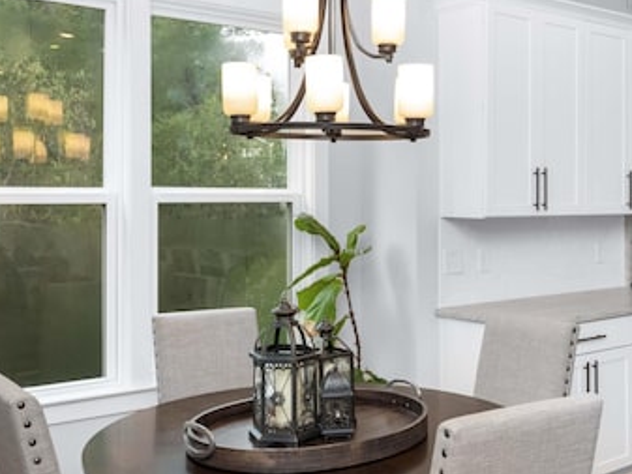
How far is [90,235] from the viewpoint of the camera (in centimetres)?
364

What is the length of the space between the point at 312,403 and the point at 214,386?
1.00m

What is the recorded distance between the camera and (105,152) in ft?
12.0

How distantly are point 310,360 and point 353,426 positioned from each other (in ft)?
0.76

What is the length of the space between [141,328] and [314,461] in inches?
73.1

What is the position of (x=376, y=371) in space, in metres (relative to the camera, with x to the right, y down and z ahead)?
(0.29, 0.64, 4.20)

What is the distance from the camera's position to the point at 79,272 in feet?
11.9

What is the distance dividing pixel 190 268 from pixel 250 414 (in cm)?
149

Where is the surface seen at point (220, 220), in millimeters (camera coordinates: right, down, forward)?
(-419, -76, 3948)

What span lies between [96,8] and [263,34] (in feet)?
2.55

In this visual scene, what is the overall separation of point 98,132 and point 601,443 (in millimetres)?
2560

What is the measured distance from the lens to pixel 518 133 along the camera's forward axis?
395 cm

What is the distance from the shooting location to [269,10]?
12.9 feet

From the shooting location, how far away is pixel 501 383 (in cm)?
291

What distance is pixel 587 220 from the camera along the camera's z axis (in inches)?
185

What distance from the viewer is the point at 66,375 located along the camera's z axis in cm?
361

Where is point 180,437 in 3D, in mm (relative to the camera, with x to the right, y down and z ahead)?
(-341, 511, 2311)

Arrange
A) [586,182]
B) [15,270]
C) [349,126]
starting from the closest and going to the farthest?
[349,126] < [15,270] < [586,182]

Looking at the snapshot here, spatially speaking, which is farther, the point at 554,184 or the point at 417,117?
the point at 554,184

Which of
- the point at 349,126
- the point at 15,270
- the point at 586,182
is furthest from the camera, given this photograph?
the point at 586,182

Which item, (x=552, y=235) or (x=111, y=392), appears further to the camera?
(x=552, y=235)

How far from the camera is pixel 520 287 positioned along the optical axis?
440 centimetres

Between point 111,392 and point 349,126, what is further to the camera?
point 111,392
